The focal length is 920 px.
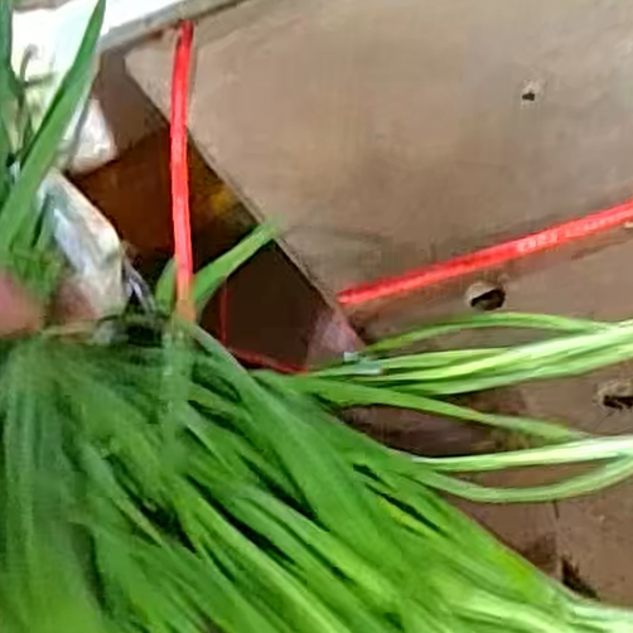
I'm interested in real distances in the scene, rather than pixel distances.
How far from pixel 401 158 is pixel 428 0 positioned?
183 millimetres

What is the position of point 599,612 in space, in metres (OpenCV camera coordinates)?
(0.104, 0.108, 0.319)

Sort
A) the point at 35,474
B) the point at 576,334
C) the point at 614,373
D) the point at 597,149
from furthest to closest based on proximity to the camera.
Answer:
the point at 597,149 → the point at 614,373 → the point at 576,334 → the point at 35,474

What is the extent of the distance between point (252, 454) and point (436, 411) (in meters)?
0.084

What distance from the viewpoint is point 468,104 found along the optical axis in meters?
0.649

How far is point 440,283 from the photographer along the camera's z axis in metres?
0.533

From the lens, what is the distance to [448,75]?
0.673m

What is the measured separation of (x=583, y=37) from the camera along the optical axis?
69.2 cm

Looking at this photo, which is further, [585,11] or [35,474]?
[585,11]

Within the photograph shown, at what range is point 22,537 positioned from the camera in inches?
12.49

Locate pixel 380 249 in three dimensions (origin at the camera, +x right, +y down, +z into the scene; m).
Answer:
(0.039, -0.037, 0.555)

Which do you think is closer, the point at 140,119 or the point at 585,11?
the point at 585,11

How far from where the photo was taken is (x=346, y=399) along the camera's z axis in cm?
37.5

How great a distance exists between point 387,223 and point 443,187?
0.046m

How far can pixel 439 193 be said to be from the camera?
23.11 inches

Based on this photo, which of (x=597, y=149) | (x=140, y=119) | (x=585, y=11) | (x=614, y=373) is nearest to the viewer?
(x=614, y=373)

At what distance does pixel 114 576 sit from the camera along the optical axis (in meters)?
0.298

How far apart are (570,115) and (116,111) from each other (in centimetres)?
51.7

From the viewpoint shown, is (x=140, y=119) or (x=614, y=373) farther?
(x=140, y=119)

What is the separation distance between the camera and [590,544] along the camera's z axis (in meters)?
0.404

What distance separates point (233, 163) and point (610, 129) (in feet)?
0.802

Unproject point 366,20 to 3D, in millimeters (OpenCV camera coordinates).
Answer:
(39, -215, 734)

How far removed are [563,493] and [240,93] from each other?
17.56 inches
